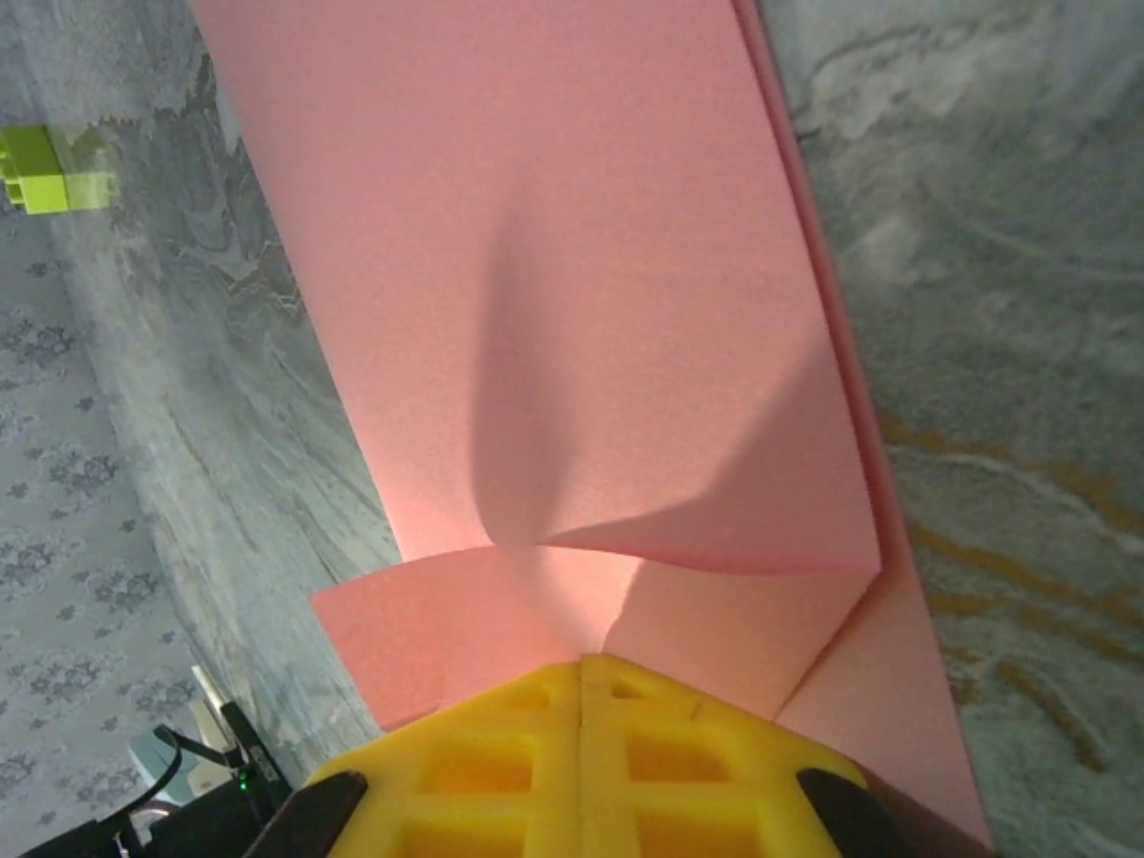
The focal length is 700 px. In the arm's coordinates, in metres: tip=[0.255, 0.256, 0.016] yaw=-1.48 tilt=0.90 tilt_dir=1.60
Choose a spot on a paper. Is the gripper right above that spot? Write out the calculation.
Paper: pixel (542, 204)
Going straight down, the gripper lands at: (600, 683)
Offset right in the image: about -0.007 m
Offset up in the image: about 0.062 m
Image right, in the arm's axes = (cos(yaw), sin(yaw)) = (cos(-1.48), sin(-1.48)) = (0.091, -0.996)
Image up, in the arm's axes = (-sin(yaw), cos(yaw)) = (0.996, 0.091)
Move = offset right * image right + offset up * image up = -0.007 * (0.091, -0.996) + 0.062 * (0.996, 0.091) = (0.061, 0.013) m
New position = tip + move = (0.255, 0.256) + (0.061, 0.013) = (0.316, 0.269) m
Length of the move = sqrt(0.061^2 + 0.013^2) = 0.062 m
Lined up (within 0.02 m)? 0.062 >= 0.02, so no
